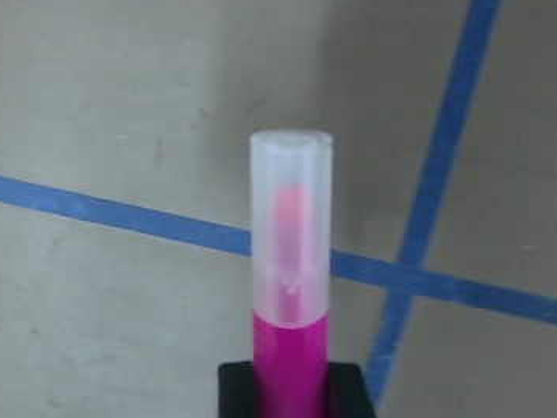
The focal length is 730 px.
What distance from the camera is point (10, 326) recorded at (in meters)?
0.284

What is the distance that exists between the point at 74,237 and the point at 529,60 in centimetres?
17.8

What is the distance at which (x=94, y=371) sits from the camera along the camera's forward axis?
0.290m

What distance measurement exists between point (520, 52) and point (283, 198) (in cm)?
14.6

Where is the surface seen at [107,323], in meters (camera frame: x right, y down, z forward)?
(-0.067, 0.044, 0.284)

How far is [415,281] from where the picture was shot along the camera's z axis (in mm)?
280

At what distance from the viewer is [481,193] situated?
0.886 feet

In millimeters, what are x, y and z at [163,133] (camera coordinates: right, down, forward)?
(-42, -27, 262)

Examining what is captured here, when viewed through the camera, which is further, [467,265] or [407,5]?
[467,265]

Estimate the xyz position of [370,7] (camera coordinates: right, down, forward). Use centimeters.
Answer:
(3.2, -7.0, 25.0)

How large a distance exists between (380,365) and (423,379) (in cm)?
1.7

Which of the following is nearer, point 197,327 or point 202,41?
point 202,41

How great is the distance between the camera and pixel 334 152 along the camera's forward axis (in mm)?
265

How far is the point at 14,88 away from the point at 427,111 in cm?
15.0

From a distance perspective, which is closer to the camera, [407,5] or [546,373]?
[407,5]

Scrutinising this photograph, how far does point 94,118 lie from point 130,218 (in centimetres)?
4.0

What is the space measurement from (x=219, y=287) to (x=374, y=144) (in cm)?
8.0

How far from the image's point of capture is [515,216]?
27.3 cm

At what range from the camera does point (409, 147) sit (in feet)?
0.868

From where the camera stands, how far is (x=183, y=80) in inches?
10.11

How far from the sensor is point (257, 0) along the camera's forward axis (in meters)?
0.249
